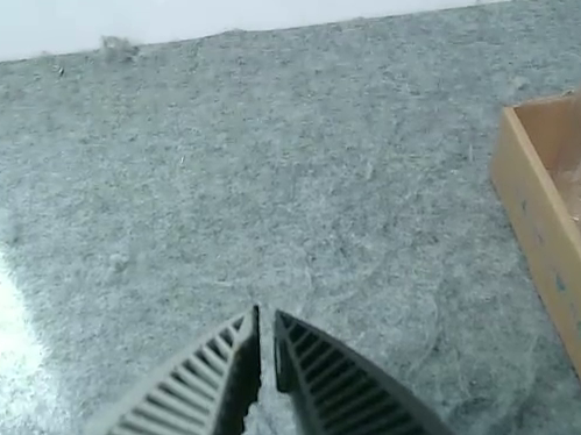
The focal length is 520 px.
Input: Pixel 111,218 is how far from the camera, in millimeters?
Output: 363
Input: By what amount is pixel 575,378 deeper than pixel 157,422, in millimeters?
Output: 155
Input: How far back from the lens is pixel 171,140, in millimeters?
Output: 403
Input: How far is pixel 83,326 to pixel 171,140, in millimeters?
Output: 155
Input: what is distance of pixel 469,68 to the camera
Report lengths in millimeters.
Output: 410
Input: i need the depth for pixel 83,326
Report lengths in millimeters.
Output: 313
Input: Give me the depth of pixel 367,342. Report lengths in millimeters.
Output: 273
Input: Kindly provide the distance between pixel 157,422 and pixel 111,218. Report lengths in millimeters.
Output: 293
